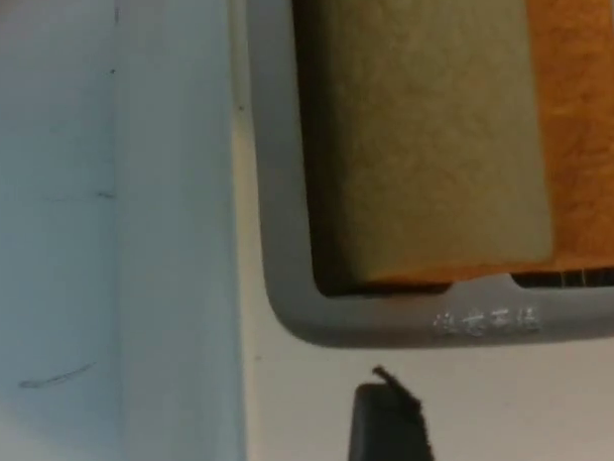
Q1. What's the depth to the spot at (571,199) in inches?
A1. 6.4 inches

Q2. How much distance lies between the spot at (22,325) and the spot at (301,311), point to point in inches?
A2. 7.1 inches

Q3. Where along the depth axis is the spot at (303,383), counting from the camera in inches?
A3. 6.9 inches

